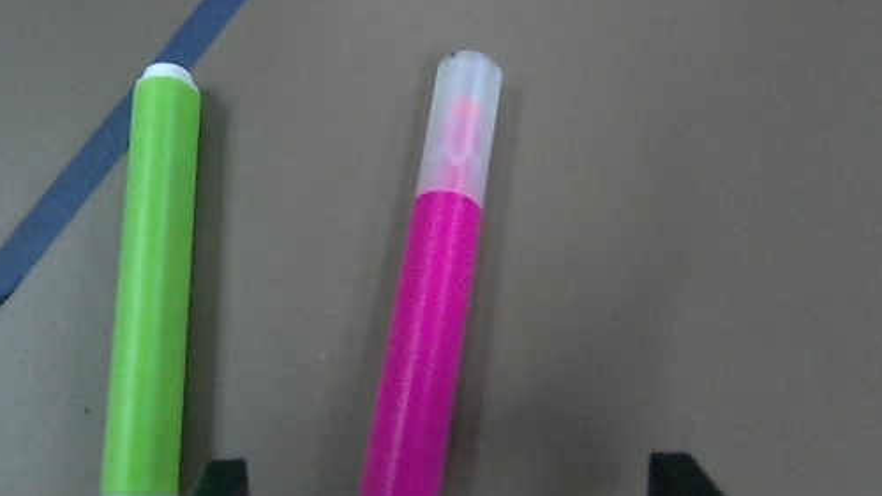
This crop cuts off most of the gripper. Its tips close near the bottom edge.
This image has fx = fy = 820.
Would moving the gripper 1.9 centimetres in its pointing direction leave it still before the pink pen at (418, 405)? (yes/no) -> no
